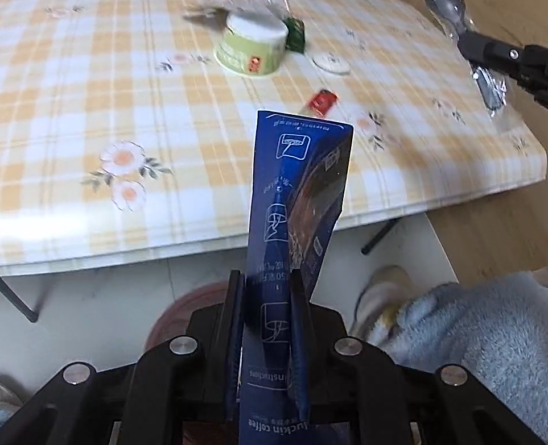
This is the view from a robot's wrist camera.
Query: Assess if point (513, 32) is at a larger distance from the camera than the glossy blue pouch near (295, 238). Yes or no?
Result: yes
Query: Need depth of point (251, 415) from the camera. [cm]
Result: about 11.2 centimetres
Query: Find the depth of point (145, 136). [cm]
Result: about 29.7 centimetres
